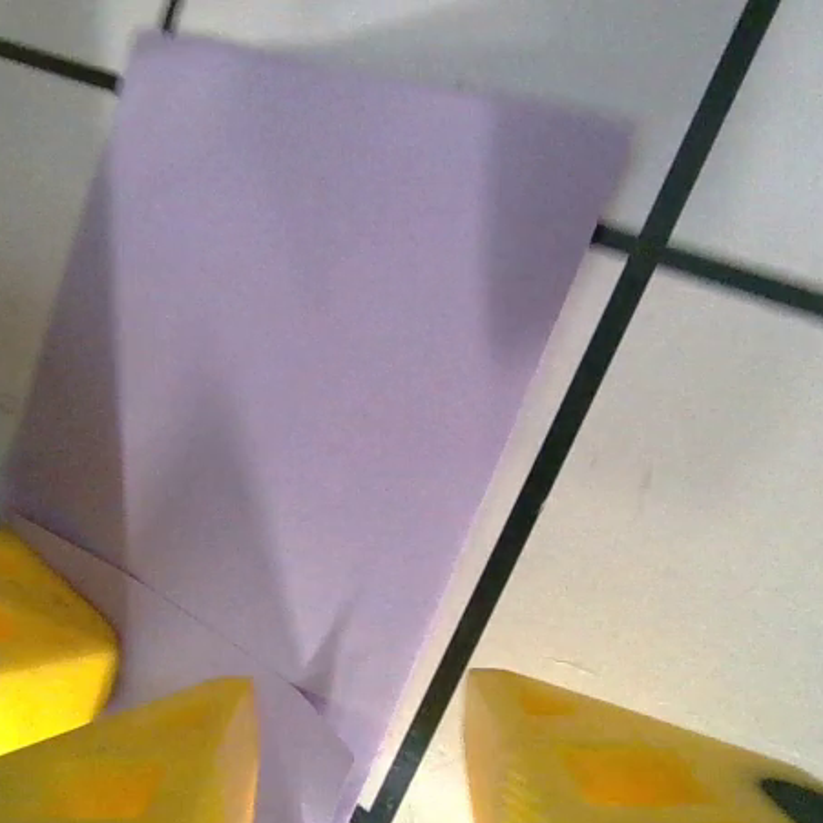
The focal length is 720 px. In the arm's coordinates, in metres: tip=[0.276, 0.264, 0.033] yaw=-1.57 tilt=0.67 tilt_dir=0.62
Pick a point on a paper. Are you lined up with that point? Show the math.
Paper: at (323, 265)
Where the gripper would land, going straight down: (419, 668)
Offset right in the image ≈ -0.014 m
Offset up in the image ≈ 0.067 m
Image right, in the arm's axes = (cos(yaw), sin(yaw)) = (cos(-1.57), sin(-1.57)) = (0.001, -1.000)
Image up, in the arm's axes = (-sin(yaw), cos(yaw)) = (1.000, 0.001)
Move = offset right · image right + offset up · image up = -0.014 · (0.001, -1.000) + 0.067 · (1.000, 0.001) = (0.067, 0.014) m
Goal = tip + move = (0.276, 0.264) + (0.067, 0.014) = (0.343, 0.278) m
Distance to move = √(0.067² + 0.014²) = 0.068 m
Lined up (within 0.02 m)? 0.068 ≥ 0.02, so no
